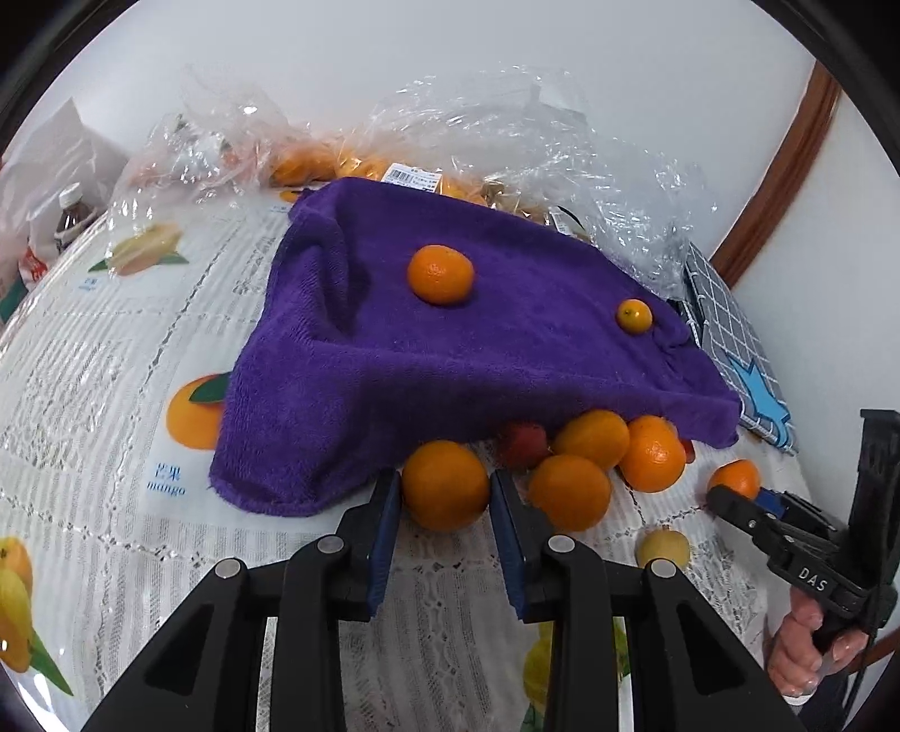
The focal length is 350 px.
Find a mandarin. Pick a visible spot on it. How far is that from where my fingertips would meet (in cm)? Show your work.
Where the fingertips would meet: pixel (444, 480), depth ≈ 13.1 cm
Mandarin: pixel (440, 273), depth ≈ 19.0 cm
Forward = object depth − fingertip depth = 19.0 − 13.1 = 5.9 cm
Right of the fingertips ≈ -0.2 cm
Down from the fingertips ≈ -10.1 cm
Straight-line distance = √(forward² + right² + down²) = √(5.9² + (-0.2)² + (-10.1)²) = 11.7 cm
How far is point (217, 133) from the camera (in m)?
0.189
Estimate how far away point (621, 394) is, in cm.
16.0
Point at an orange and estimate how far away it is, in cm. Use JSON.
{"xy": [446, 485], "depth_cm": 10.9}
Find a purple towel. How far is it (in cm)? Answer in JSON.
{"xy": [450, 361], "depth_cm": 13.0}
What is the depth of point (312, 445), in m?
0.108
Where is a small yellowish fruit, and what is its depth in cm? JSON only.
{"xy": [662, 547], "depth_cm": 12.8}
